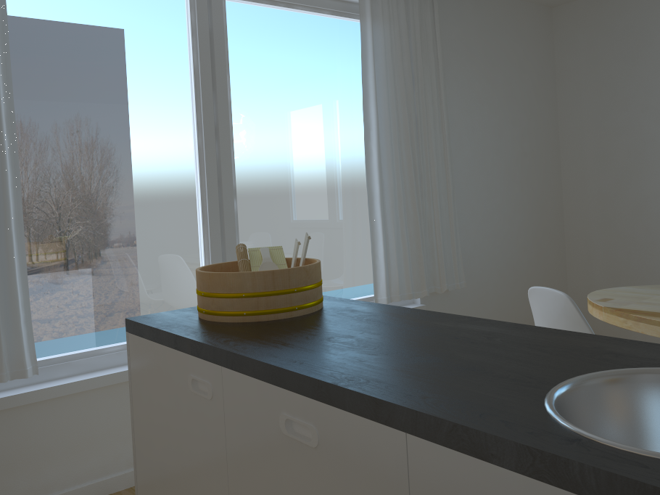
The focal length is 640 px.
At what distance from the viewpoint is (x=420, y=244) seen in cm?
399

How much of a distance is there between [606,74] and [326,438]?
14.7 ft

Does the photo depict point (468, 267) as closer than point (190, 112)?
No

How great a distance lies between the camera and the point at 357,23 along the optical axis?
3.93m

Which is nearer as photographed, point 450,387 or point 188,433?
point 450,387

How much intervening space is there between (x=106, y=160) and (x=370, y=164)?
1.54 m

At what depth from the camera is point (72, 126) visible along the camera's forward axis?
2921 mm

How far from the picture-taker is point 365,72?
12.6 ft

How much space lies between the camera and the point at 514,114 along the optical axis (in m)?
4.77

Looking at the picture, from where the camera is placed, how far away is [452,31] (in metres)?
4.33

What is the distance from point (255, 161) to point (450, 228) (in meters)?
1.47

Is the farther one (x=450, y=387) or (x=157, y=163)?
(x=157, y=163)

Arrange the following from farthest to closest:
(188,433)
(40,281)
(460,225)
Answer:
(460,225), (40,281), (188,433)

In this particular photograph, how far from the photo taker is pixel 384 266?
387 centimetres

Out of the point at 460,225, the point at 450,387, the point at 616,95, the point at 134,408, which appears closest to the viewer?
the point at 450,387

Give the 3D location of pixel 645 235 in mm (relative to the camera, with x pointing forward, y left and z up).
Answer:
(4678, -2321, 88)

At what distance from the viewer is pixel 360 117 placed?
397cm

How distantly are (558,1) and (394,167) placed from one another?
7.31ft

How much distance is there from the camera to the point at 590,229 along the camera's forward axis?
5.02m

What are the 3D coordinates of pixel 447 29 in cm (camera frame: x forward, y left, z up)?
(430, -81, 150)

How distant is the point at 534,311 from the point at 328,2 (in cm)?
226

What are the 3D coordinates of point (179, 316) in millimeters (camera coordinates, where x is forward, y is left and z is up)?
(1947, 448, -203)

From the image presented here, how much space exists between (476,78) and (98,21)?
2635mm
